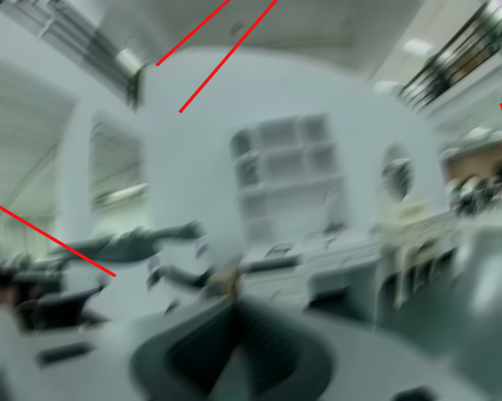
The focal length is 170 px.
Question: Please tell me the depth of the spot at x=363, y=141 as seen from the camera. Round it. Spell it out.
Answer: one hundred sixty-five centimetres

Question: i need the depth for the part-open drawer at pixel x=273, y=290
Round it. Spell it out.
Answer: eighty-two centimetres

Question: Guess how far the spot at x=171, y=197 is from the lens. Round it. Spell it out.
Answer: one hundred seventy-eight centimetres

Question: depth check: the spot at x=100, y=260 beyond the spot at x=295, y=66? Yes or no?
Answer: no

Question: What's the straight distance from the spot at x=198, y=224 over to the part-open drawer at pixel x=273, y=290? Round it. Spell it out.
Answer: one hundred sixteen centimetres

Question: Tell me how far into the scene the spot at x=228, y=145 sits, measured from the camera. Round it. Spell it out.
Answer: one hundred fifty centimetres

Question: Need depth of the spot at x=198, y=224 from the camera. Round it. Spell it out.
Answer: one hundred seventy-two centimetres

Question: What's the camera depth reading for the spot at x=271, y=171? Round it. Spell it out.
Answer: one hundred sixty-nine centimetres

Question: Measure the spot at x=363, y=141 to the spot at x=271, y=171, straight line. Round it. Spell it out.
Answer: one hundred ten centimetres

